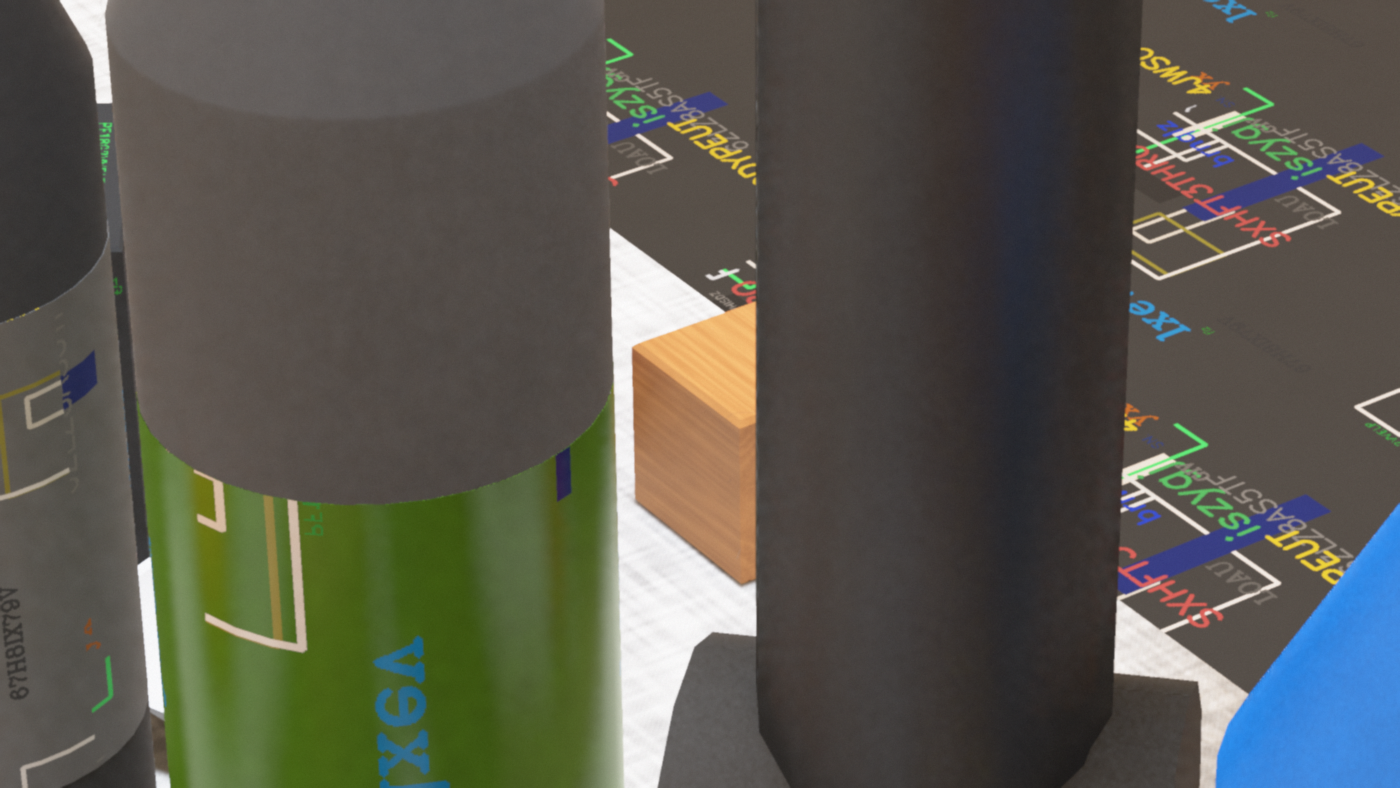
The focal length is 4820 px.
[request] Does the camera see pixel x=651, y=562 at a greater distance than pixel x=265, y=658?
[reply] Yes
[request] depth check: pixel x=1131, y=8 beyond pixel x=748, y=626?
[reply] No
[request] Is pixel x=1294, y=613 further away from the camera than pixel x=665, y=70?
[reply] No
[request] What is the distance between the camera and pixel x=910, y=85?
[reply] Approximately 0.673 m
